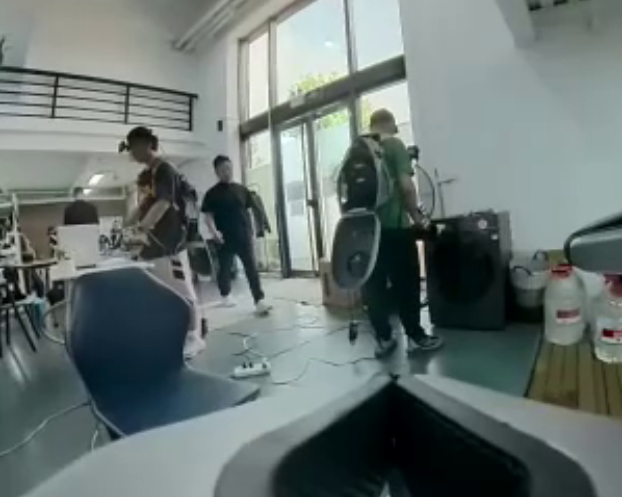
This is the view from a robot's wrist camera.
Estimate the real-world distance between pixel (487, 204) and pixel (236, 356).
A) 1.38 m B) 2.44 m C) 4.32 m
B

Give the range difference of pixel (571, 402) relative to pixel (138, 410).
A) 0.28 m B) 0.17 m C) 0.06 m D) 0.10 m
A

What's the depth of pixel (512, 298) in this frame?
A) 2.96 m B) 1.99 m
B

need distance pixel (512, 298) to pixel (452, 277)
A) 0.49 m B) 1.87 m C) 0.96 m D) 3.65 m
A

